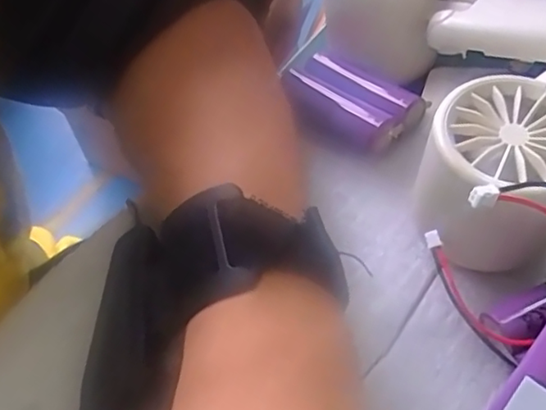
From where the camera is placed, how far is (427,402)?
202 mm

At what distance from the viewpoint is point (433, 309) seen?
219mm

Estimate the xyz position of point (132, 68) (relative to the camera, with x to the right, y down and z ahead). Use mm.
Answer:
(-59, -57, 240)

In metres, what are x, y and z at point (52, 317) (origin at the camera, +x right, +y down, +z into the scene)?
(-0.087, 0.044, 0.227)

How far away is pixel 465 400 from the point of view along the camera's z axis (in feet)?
0.660

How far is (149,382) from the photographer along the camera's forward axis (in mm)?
176

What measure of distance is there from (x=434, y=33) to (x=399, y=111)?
0.133 feet

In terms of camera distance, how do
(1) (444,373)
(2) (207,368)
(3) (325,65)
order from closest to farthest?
(2) (207,368)
(1) (444,373)
(3) (325,65)

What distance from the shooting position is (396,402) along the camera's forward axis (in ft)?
0.667

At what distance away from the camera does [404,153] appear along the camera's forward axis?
0.264 meters

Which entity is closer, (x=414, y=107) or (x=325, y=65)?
(x=414, y=107)

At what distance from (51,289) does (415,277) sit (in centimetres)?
14.7

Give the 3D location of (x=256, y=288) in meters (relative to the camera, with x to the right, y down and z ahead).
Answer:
(-0.004, 0.022, 0.152)

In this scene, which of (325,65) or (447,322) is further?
(325,65)

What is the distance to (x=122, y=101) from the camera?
0.243 metres

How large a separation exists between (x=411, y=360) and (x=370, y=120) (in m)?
0.107

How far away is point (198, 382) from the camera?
0.140m

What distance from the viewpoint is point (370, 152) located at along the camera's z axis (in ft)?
0.872

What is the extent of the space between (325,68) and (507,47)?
0.288 ft

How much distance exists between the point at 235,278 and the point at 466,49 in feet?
0.539

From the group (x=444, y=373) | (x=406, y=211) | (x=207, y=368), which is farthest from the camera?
(x=406, y=211)

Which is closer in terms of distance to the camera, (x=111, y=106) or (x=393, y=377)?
(x=393, y=377)

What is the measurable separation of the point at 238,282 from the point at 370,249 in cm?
10.0
